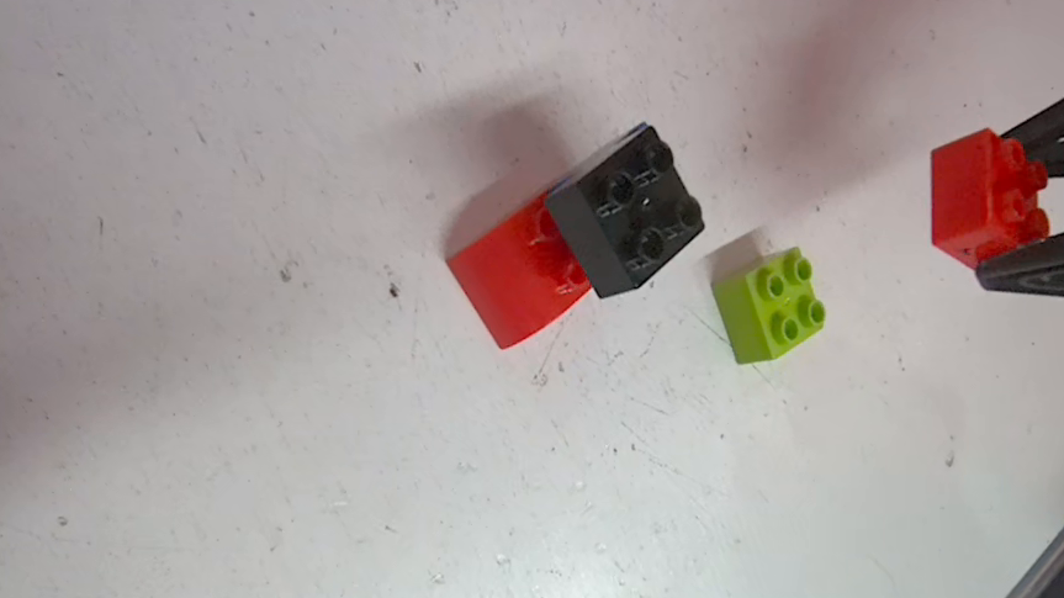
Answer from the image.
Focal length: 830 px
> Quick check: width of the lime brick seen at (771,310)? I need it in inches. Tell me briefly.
It's about 1.4 inches across.
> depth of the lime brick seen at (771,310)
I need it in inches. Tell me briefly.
The depth is 12.1 inches.
